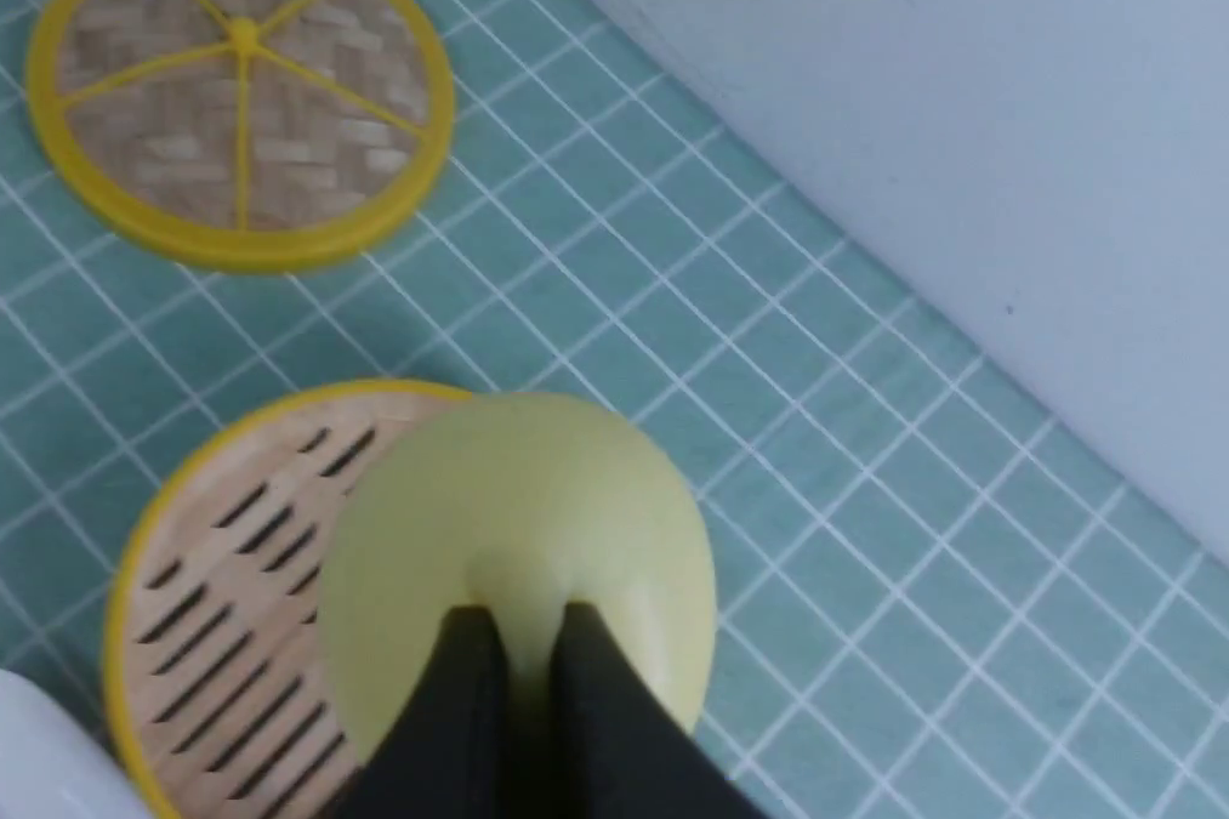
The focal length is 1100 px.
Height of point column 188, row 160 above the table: 29 millimetres
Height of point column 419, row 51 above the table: 23 millimetres
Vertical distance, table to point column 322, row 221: 24 millimetres
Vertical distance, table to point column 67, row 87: 30 millimetres
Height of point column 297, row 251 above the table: 22 millimetres
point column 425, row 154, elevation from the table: 25 millimetres
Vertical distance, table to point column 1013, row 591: 0 millimetres
